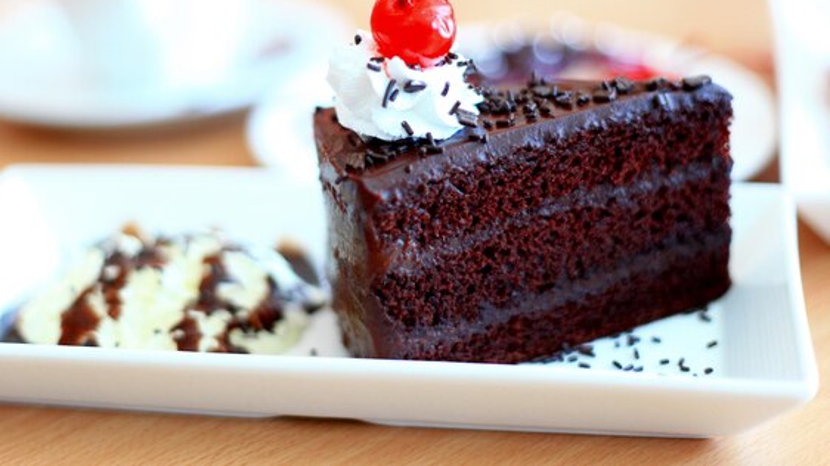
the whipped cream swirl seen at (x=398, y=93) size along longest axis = 0.038 metres
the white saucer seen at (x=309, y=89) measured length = 0.169 metres
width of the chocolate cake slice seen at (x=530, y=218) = 0.067 metres
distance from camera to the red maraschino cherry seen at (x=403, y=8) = 0.414 metres
